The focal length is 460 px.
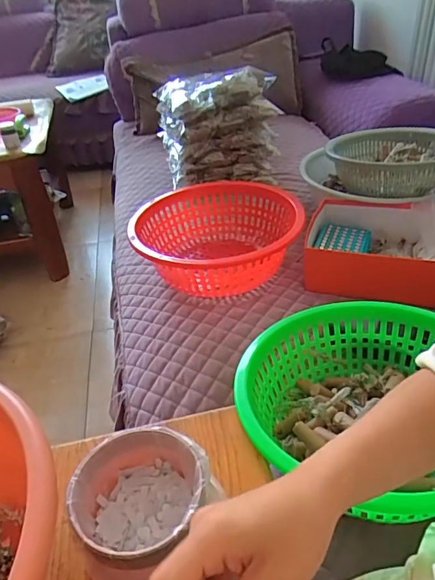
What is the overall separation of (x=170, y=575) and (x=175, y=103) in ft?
3.378

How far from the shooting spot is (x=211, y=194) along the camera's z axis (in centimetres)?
98.2

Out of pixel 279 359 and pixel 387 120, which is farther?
pixel 387 120

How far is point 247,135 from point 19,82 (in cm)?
167.2

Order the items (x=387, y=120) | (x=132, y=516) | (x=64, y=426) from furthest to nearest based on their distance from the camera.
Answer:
(x=387, y=120), (x=64, y=426), (x=132, y=516)

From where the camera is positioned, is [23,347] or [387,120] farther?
[23,347]

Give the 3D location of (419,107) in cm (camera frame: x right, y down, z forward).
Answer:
(57.9, -52.2, 130.7)

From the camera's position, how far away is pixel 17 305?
1568 millimetres

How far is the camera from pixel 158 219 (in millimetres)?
946

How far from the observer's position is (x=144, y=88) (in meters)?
1.526

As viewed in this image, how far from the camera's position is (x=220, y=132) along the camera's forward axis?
3.635 ft

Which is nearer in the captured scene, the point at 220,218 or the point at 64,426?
the point at 220,218

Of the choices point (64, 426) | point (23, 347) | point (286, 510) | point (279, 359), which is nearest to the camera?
point (286, 510)

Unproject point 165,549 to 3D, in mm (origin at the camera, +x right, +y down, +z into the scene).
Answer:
(-41, 202, 354)

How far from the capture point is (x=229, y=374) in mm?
698

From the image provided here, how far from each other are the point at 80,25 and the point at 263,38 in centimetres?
133.8

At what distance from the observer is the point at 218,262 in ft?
2.362

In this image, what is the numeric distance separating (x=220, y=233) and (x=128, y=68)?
0.888m

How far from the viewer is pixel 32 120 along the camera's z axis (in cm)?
165.7

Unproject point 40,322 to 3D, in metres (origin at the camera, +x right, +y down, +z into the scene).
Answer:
(-0.605, 0.111, 1.556)

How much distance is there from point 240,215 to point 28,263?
1027mm

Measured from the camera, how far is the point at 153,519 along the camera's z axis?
41.9 cm

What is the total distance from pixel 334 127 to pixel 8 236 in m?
1.172
